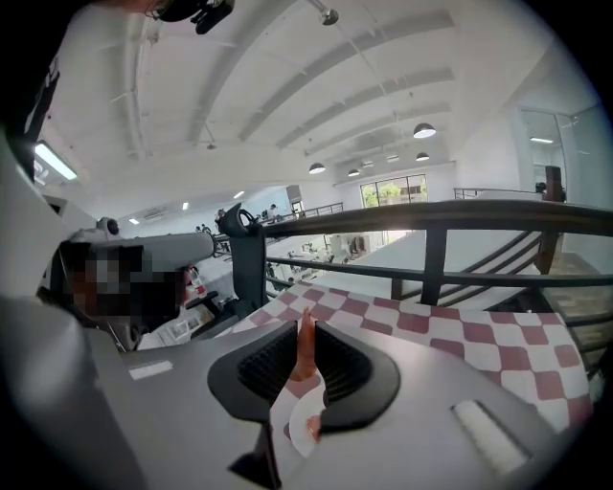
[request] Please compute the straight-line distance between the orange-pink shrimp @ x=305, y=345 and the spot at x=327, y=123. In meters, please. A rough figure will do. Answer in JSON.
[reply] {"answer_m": 4.75}
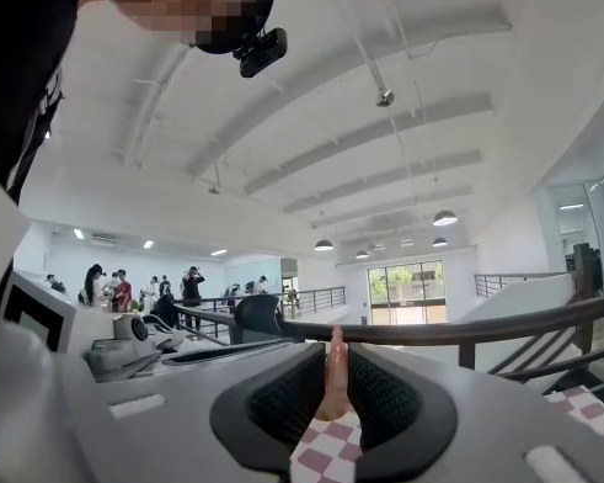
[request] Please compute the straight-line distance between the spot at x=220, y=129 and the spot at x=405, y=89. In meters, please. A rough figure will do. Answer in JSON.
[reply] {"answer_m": 2.76}
